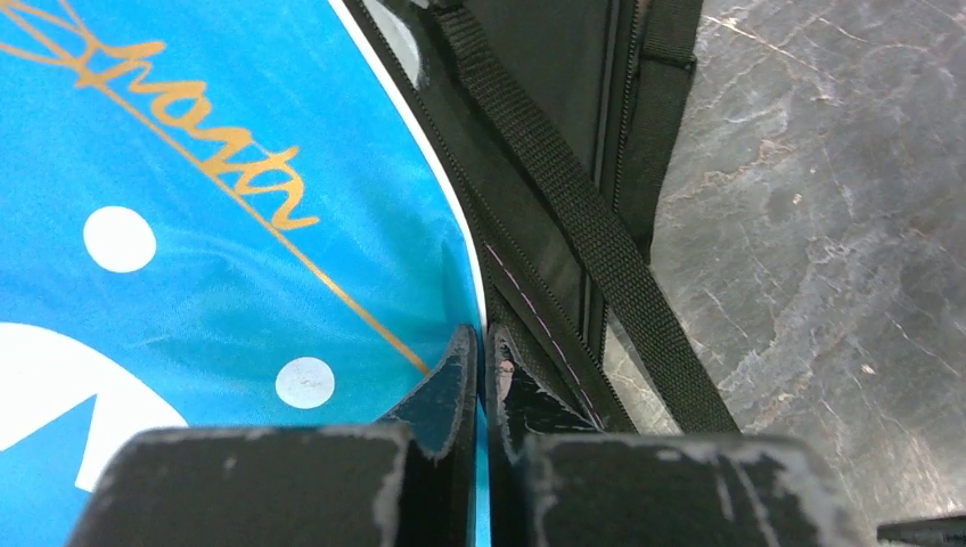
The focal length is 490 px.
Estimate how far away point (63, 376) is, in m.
0.147
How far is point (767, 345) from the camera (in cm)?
19.1
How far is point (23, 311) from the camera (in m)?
0.143
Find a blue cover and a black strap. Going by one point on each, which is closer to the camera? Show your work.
Blue cover: pixel (239, 272), depth ≈ 14.6 cm
Black strap: pixel (598, 236), depth ≈ 16.7 cm
Depths: 14.6 < 16.7
Closer: blue cover
